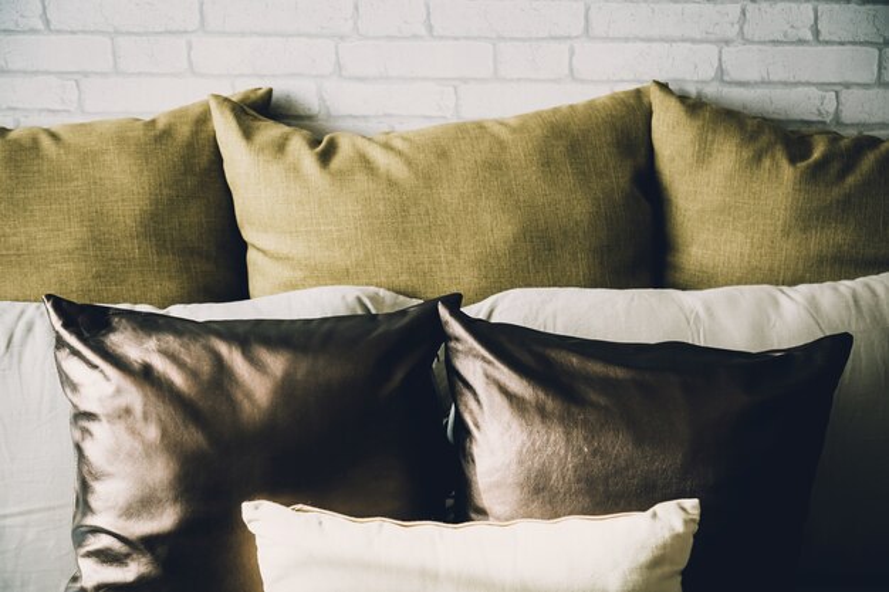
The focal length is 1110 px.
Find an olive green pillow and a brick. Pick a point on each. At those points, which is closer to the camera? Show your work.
Olive green pillow: pixel (449, 199), depth ≈ 126.3 cm
Brick: pixel (523, 97), depth ≈ 143.9 cm
Compare the depths: 126.3 < 143.9
Closer to the camera: olive green pillow
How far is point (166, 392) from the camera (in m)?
1.058
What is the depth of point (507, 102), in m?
1.439
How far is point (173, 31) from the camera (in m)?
1.408
